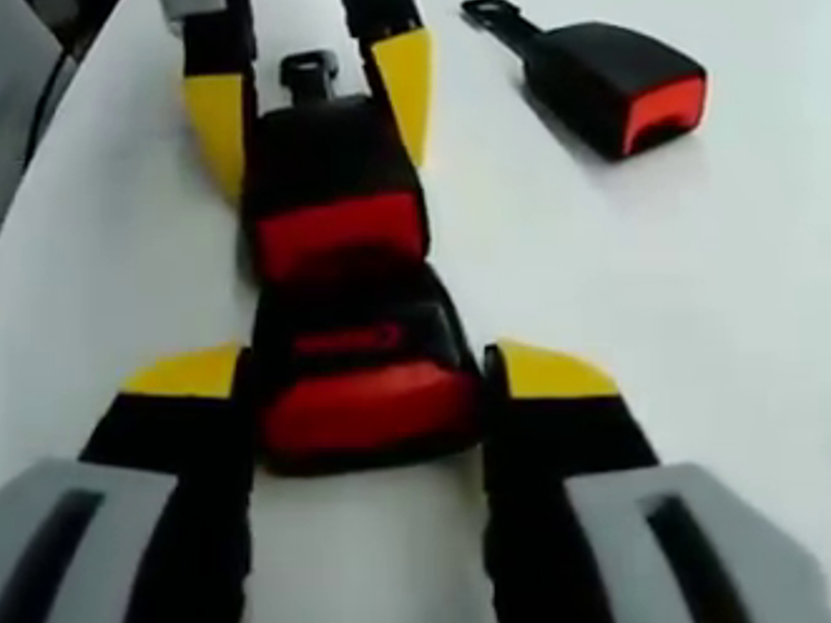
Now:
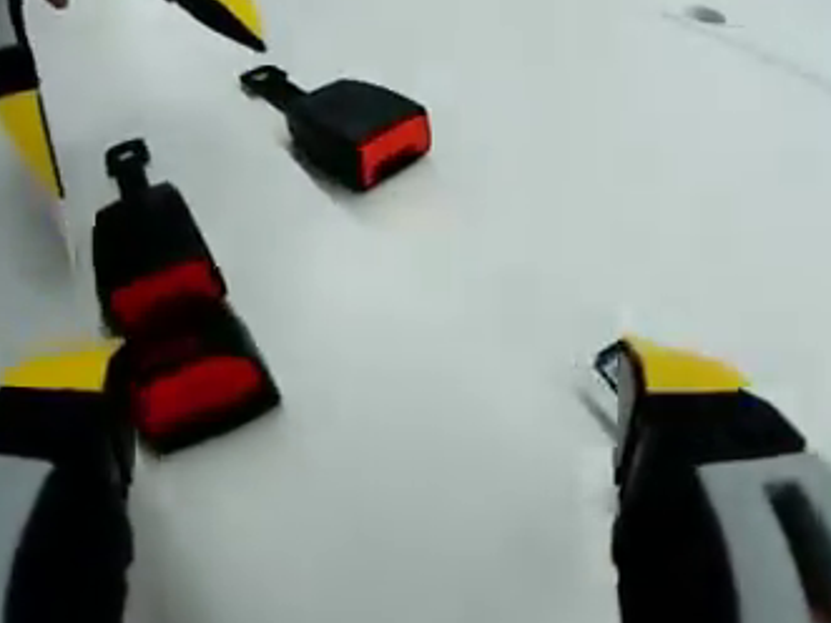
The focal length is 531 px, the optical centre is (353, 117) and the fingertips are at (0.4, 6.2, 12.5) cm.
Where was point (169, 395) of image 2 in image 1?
[329, 409]
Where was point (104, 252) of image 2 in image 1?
[259, 167]
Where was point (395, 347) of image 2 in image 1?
[649, 379]
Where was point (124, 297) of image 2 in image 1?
[279, 230]
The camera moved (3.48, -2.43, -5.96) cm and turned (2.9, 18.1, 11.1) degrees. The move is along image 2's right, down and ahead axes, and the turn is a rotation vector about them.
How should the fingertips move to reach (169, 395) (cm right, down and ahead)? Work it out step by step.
Same point in image 1: (329, 409)
Lens distortion: too large to triangulate
Depth by eye ≈ 14.6 cm
Right of the camera ≈ -5.9 cm
Down from the camera ≈ 8.9 cm
From the fingertips = (right, down, depth) - fingertips = (-5.9, 8.9, 14.6) - (0.4, 6.2, 12.5) = (-6.3, 2.7, 2.1) cm
Is that point where the fingertips would close? no
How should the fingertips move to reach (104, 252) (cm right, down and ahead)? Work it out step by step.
Same point in image 1: (259, 167)
Lens distortion: too large to triangulate
Depth by eye ≈ 20.0 cm
Right of the camera ≈ -10.4 cm
Down from the camera ≈ 5.7 cm
From the fingertips = (right, down, depth) - fingertips = (-10.4, 5.7, 20.0) - (0.4, 6.2, 12.5) = (-10.8, -0.5, 7.5) cm
Is that point where the fingertips would close? no
